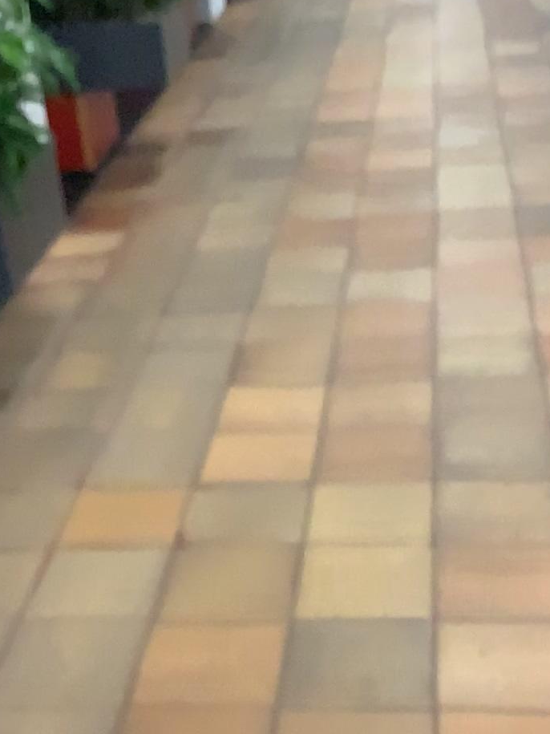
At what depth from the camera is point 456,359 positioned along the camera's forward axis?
3.23 metres

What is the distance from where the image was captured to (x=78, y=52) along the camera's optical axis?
4.70 m

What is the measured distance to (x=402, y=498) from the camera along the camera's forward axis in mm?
2628

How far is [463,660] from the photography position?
213cm

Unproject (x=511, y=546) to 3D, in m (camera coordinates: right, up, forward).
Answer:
(0.44, -0.34, 2.43)

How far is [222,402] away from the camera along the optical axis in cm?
312

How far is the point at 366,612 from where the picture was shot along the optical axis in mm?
2274

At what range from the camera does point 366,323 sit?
138 inches

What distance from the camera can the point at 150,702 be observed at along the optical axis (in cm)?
210

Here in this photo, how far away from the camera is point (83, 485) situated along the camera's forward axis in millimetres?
2787
